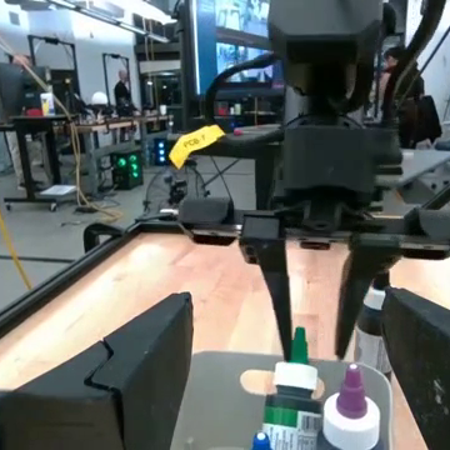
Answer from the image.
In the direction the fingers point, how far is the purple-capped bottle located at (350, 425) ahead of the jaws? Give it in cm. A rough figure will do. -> 6 centimetres
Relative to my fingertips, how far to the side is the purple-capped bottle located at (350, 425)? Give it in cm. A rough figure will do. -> right 4 centimetres
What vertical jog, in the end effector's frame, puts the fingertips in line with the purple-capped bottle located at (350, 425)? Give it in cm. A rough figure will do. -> down 10 centimetres
